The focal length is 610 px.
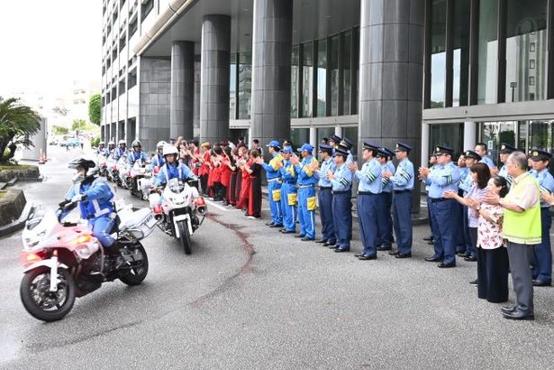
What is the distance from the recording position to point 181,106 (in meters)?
36.1

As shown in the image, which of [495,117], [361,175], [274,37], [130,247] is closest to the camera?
[130,247]

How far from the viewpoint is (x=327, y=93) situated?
1189 inches

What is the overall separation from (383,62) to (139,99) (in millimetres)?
32683

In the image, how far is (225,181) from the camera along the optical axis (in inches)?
716

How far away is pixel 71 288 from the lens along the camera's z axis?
6.72 metres

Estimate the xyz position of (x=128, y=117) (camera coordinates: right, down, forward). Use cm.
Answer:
(-1240, -560, 5103)

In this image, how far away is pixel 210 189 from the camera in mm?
19906

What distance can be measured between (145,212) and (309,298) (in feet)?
8.49

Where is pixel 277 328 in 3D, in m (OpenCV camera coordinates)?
(0.01, 1.44, 6.16)

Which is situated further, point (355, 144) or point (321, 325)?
point (355, 144)

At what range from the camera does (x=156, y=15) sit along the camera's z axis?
36.2 m

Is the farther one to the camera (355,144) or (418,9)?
(355,144)

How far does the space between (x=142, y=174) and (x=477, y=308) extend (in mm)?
14347

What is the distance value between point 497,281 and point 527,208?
45.5 inches

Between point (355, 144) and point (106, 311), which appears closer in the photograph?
point (106, 311)

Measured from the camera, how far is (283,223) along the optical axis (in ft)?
43.8

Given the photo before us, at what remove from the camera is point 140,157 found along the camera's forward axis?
20828 millimetres

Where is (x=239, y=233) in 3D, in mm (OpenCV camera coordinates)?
(-785, 1001, 12703)

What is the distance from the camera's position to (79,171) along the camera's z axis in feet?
25.3

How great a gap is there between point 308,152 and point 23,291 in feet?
21.3

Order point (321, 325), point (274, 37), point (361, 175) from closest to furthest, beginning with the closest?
point (321, 325) < point (361, 175) < point (274, 37)

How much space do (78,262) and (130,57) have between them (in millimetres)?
47371
